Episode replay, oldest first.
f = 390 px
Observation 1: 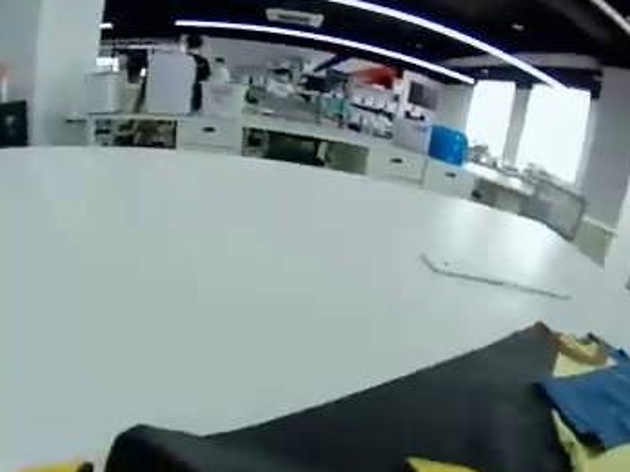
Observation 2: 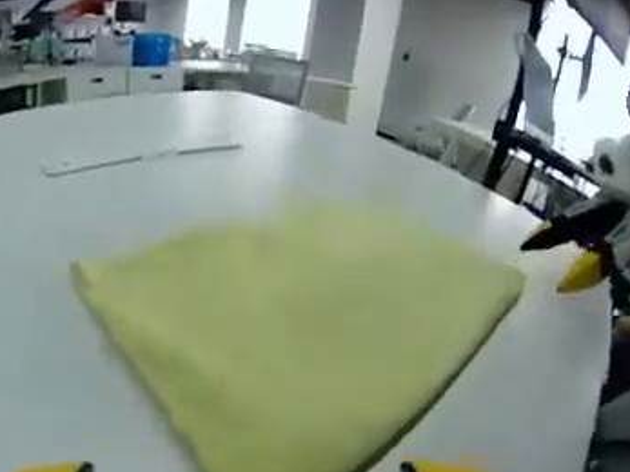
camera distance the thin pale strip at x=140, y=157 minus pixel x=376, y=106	-4301 mm
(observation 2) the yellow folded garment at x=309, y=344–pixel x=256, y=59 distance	2987 mm
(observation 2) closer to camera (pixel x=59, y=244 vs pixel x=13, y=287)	pixel x=13, y=287
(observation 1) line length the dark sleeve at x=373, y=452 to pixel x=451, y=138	2872 mm
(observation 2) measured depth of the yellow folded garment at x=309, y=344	229 mm
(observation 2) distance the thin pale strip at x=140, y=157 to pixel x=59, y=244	245 mm
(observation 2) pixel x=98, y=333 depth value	196 mm
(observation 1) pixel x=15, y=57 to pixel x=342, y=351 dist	2588 mm
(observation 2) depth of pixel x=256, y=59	2793 mm
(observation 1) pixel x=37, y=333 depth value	222 mm
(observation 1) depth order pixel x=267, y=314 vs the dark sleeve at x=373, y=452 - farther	pixel x=267, y=314
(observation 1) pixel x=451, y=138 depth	2737 mm
